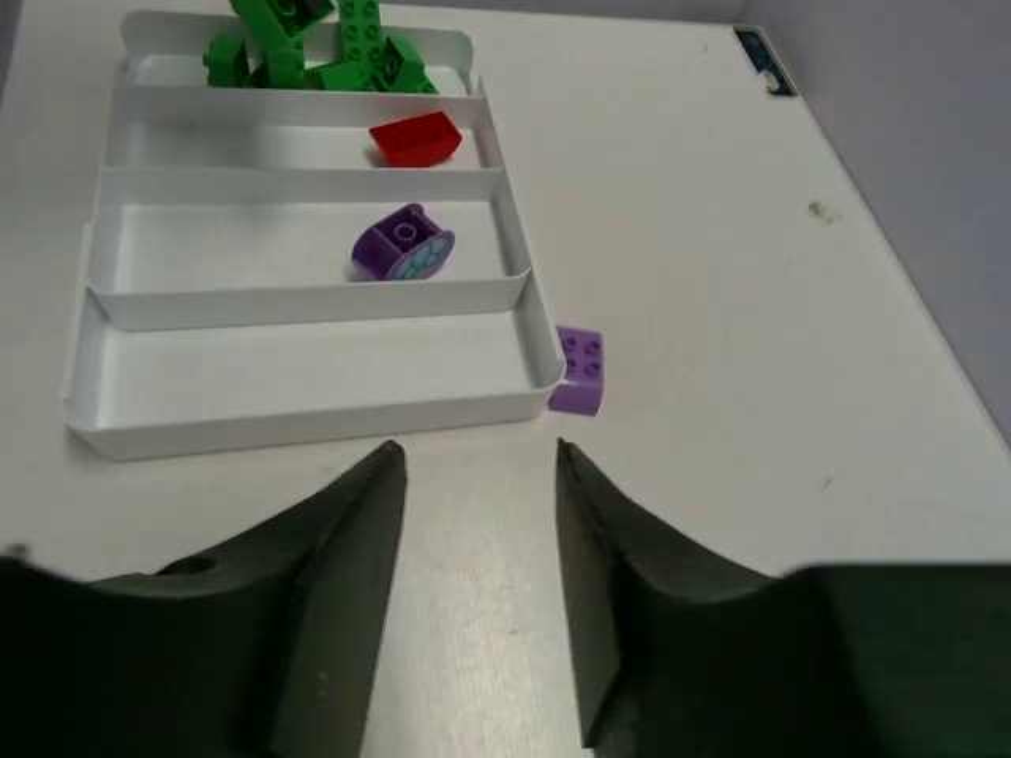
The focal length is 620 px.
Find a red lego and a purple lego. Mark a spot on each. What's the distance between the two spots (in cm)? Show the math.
Red lego: at (422, 141), depth ~ 46.3 cm
Purple lego: at (402, 245), depth ~ 39.4 cm
Offset in the image plane ~ 9.5 cm
Depth offset = 46.3 - 39.4 = 6.9 cm
Total distance = sqrt(offset in the image plane**2 + depth offset**2) = sqrt(9.5**2 + 6.9**2) = 11.7 cm
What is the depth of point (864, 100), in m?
0.56
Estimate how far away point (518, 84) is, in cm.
55.4
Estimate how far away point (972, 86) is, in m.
0.47
